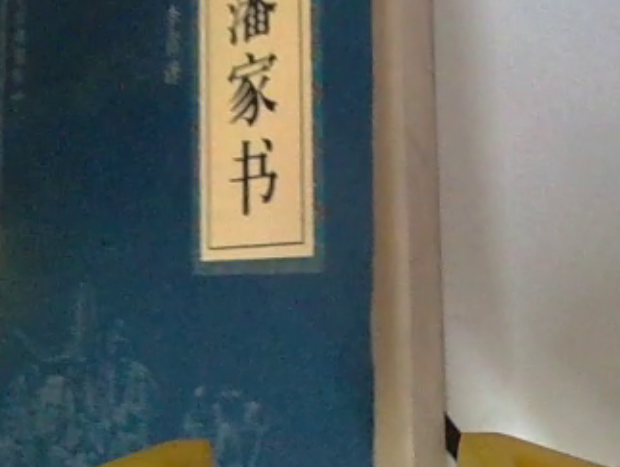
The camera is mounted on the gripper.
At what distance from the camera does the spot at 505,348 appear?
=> about 12 centimeters
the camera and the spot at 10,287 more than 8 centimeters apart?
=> yep
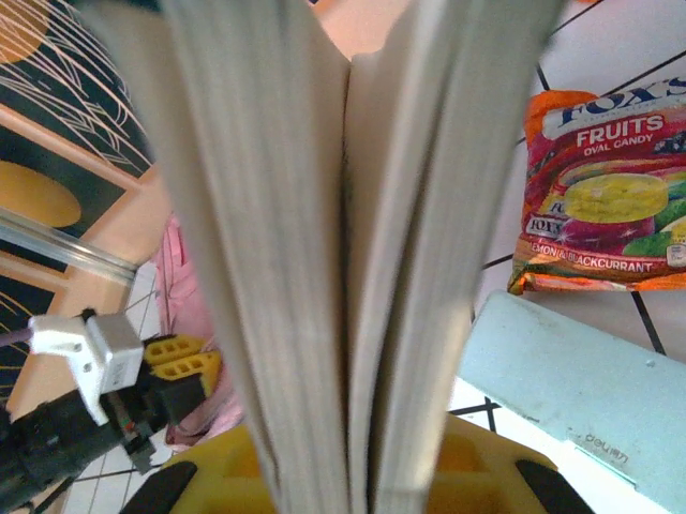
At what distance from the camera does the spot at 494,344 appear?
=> about 26 centimeters
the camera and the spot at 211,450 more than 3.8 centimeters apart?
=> yep
